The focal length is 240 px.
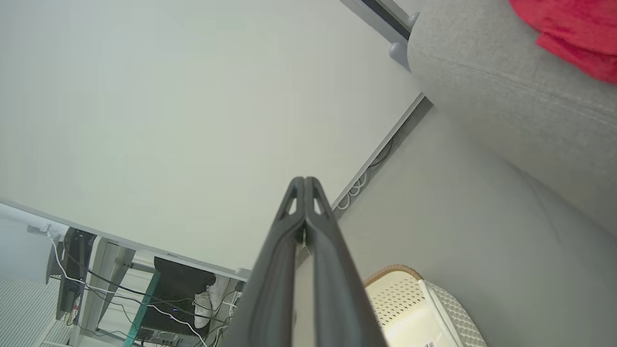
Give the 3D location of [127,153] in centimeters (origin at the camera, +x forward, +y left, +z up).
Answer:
(64.4, 49.6, 5.0)

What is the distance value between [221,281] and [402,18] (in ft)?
6.481

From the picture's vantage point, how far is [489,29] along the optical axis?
21.4 centimetres

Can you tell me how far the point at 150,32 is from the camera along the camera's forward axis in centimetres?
51.5

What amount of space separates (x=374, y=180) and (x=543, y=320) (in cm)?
54.3

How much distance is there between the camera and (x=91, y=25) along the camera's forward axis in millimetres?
490

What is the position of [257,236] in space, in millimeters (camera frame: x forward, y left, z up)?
(863, 178, -238)

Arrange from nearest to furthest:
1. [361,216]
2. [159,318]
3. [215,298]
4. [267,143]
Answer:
[267,143] < [361,216] < [159,318] < [215,298]

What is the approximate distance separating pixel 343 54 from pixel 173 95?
44.4 centimetres

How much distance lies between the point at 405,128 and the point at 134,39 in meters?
0.793

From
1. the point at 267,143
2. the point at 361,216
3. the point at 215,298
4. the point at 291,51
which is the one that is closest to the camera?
the point at 291,51

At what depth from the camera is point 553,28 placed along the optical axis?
5.66 inches

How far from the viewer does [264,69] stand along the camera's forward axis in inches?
23.19

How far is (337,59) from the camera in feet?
1.971

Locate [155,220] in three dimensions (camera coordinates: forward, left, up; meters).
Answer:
(0.767, 0.497, -0.162)

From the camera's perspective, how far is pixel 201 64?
22.16 inches

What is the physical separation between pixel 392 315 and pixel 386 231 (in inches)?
8.83

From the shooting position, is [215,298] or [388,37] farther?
[215,298]

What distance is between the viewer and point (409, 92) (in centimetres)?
67.5

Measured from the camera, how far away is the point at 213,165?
0.698m

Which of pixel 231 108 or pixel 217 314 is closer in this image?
pixel 231 108

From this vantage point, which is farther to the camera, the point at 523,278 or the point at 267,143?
the point at 267,143

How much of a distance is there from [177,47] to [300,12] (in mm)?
298
